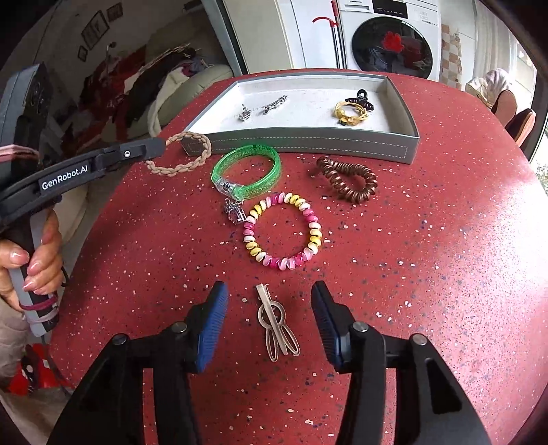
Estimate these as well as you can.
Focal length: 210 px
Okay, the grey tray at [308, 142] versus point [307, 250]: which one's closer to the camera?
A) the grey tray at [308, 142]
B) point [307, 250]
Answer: B)
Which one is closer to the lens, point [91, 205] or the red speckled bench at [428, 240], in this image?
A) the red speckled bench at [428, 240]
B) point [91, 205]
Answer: A)
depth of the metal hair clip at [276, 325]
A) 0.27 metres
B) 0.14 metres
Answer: B)
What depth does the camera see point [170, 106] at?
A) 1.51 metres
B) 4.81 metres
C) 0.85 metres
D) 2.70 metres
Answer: C)
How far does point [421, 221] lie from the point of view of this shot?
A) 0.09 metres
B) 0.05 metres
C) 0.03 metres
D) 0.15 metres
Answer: D)
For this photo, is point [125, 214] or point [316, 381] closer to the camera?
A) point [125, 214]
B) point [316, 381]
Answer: B)
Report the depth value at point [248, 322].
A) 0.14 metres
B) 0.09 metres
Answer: A)
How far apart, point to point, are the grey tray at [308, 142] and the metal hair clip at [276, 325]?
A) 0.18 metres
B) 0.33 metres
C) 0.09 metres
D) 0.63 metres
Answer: A)
